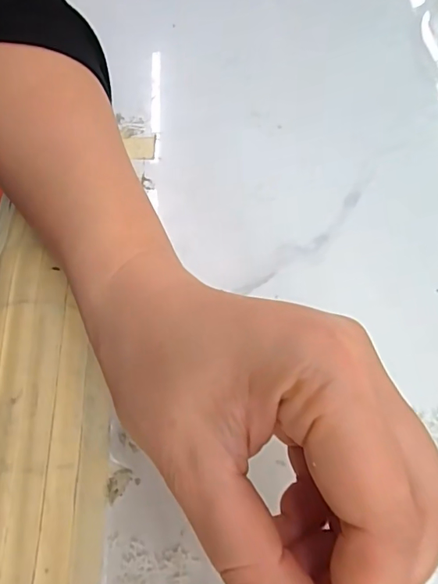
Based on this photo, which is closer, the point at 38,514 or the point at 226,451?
the point at 226,451

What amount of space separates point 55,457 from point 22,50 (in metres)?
0.184

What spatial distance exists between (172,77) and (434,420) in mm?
382

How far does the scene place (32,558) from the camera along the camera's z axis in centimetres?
18.0

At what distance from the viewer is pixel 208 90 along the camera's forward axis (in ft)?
1.578

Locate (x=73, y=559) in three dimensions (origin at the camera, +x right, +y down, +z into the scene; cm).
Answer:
(-5.9, 10.4, 18.5)

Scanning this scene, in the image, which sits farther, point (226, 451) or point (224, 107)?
point (224, 107)

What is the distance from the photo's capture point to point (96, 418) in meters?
0.209

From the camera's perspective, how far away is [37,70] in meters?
0.196

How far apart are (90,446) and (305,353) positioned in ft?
0.390

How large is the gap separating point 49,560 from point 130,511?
0.036 metres

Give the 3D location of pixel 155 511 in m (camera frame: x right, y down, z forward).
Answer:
(-0.029, 0.090, 0.202)

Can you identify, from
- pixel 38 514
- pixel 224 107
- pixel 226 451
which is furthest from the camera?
pixel 224 107

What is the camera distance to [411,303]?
25.4 centimetres

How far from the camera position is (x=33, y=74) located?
0.637ft

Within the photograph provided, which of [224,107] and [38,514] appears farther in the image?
[224,107]

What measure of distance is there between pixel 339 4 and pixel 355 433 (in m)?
0.414

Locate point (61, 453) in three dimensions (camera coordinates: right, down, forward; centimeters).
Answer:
(-6.9, 6.8, 19.6)

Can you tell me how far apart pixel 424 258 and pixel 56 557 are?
0.726 ft

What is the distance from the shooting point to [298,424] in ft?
0.421

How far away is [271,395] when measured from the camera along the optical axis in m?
0.131

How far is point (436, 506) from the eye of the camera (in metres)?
0.133

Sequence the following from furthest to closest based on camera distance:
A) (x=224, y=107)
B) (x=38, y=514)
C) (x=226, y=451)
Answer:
(x=224, y=107)
(x=38, y=514)
(x=226, y=451)
